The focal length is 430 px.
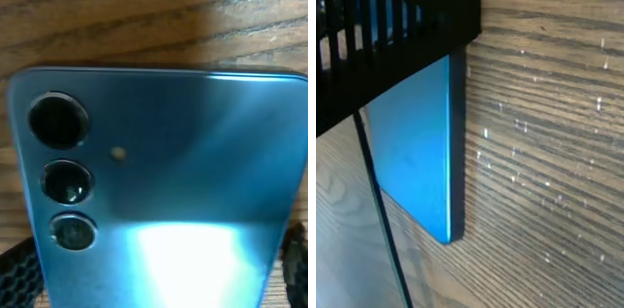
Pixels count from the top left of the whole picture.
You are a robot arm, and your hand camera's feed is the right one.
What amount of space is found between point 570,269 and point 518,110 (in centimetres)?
5.3

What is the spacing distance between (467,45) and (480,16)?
0.043ft

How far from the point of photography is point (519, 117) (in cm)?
13.6

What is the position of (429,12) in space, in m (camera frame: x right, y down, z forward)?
(-0.012, -0.043, 0.130)

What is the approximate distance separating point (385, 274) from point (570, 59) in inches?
8.53

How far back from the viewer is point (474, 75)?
5.98 inches

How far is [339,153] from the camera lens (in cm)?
30.5

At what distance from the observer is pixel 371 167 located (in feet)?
0.822

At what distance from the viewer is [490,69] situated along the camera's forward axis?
0.143 meters

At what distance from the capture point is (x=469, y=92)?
0.515ft

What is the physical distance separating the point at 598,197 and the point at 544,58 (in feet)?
0.140

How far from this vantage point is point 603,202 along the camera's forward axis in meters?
0.115

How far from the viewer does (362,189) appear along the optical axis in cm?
28.0

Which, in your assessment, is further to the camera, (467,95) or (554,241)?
(467,95)

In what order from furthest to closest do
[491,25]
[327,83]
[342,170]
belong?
1. [342,170]
2. [491,25]
3. [327,83]

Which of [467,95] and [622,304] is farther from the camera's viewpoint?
[467,95]

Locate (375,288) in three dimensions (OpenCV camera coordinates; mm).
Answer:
(-67, 97, 312)
